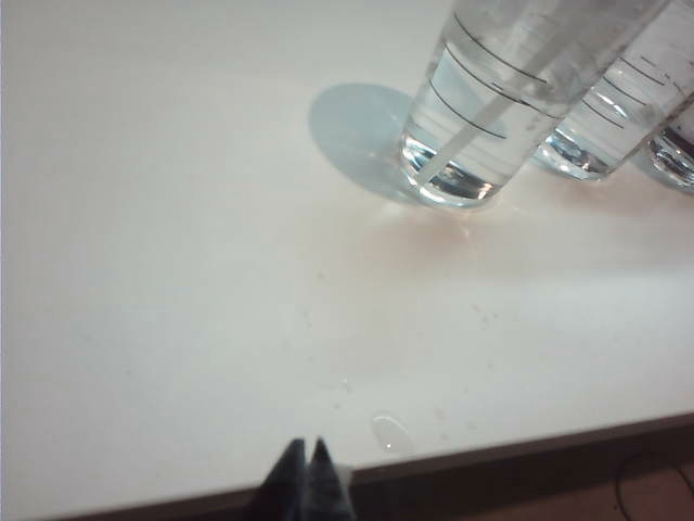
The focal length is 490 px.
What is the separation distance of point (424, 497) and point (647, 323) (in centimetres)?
16.7

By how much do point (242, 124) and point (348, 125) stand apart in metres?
0.063

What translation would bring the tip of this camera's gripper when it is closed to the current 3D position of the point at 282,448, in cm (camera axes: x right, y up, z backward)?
(-1.6, -2.5, -7.1)

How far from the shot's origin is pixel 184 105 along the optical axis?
0.829ft

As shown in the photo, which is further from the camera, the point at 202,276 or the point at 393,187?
the point at 393,187

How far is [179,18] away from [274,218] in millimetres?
160

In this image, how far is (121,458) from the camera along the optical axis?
0.150m

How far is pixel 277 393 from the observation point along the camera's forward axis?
177 mm

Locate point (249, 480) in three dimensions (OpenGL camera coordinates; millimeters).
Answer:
(-34, -69, -157)

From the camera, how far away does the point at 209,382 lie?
17.2 centimetres

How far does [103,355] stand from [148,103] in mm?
137

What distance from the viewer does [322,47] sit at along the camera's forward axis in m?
0.331

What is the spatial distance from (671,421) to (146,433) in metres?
0.232

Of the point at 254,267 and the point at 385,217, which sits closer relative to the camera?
the point at 254,267

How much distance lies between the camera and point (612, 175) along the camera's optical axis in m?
0.353

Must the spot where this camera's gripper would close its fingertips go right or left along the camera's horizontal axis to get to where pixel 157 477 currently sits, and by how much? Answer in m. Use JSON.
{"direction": "left", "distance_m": 0.051}

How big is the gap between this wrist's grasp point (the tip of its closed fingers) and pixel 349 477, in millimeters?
84

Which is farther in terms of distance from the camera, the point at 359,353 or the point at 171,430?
the point at 359,353

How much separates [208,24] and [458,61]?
0.552 feet

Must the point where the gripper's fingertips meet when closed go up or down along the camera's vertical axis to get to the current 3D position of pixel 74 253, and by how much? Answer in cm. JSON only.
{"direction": "up", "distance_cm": 4.1}

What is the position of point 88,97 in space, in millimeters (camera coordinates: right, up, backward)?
(-127, 78, -235)

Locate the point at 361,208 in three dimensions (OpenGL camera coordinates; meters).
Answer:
(0.003, 0.027, -0.249)

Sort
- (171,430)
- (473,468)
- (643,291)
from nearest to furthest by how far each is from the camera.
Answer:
(171,430)
(473,468)
(643,291)

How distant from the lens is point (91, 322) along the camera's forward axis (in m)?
0.171

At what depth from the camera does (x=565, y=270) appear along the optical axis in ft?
0.892

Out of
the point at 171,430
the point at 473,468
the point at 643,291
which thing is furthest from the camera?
the point at 643,291

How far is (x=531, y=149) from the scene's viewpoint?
249mm
